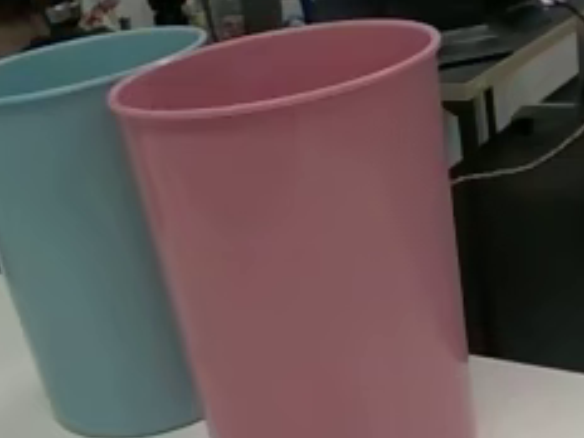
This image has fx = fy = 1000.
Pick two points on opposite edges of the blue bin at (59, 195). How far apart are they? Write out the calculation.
Physical size ≈ 24.6 cm
Edge pixels: (70, 41), (70, 429)
Size in the image = 429 − 41 = 388 px
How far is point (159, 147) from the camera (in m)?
0.435
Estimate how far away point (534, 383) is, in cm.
58.3
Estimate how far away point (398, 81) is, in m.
0.423
